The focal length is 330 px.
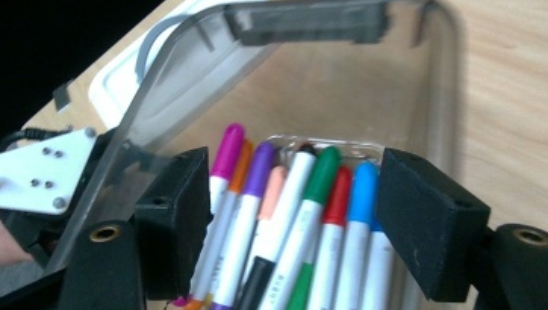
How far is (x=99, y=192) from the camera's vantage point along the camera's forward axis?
0.167 metres

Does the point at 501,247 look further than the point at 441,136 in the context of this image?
No

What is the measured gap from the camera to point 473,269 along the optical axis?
73 millimetres

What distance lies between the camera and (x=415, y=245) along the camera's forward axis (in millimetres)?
84

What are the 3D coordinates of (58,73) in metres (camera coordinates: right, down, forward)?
(-0.432, -0.164, 0.640)

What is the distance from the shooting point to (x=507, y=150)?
9.44 inches

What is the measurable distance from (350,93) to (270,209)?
0.133 metres

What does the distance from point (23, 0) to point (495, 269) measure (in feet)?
2.322

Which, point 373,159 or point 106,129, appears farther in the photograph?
point 106,129

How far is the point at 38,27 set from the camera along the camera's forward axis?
56.7 centimetres

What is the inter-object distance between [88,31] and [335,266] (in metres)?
0.644

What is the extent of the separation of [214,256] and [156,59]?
14.1 cm

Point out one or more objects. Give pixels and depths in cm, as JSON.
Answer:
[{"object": "markers", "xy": [297, 235], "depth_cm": 22.9}]

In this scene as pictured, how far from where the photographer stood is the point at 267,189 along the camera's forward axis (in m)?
0.256

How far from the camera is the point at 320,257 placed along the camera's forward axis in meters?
0.222

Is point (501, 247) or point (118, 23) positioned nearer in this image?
point (501, 247)

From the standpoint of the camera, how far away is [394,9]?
0.169 meters

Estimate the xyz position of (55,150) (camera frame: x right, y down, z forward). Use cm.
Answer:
(-13.6, -0.3, 19.9)
